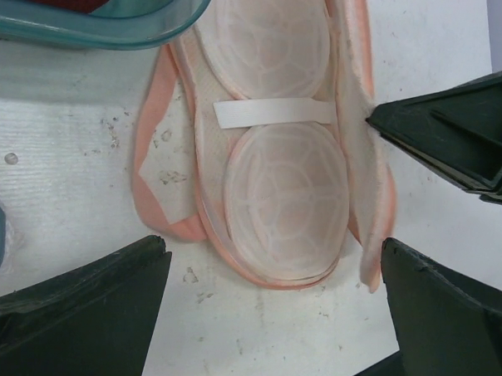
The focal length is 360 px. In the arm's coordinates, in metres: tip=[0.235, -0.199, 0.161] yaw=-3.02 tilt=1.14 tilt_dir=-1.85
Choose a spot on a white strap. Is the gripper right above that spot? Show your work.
White strap: at (270, 111)
Going straight down, the gripper lands at: (147, 241)
Gap right in the image ≈ 0.089 m
Gap up in the image ≈ 0.113 m
Image right, in the arm's axes = (cos(yaw), sin(yaw)) = (cos(-3.02), sin(-3.02)) = (-0.993, -0.121)
Image up, in the arm's axes = (-sin(yaw), cos(yaw)) = (0.121, -0.993)
Move = gap right × image right + gap up × image up = 0.089 × (-0.993, -0.121) + 0.113 × (0.121, -0.993) = (-0.075, -0.123) m
New position = tip + move = (0.235, -0.199) + (-0.075, -0.123) = (0.160, -0.322) m
Length of the move = √((-0.075)² + (-0.123)²) = 0.144 m
Lined up (within 0.02 m)? 0.144 ≥ 0.02, so no
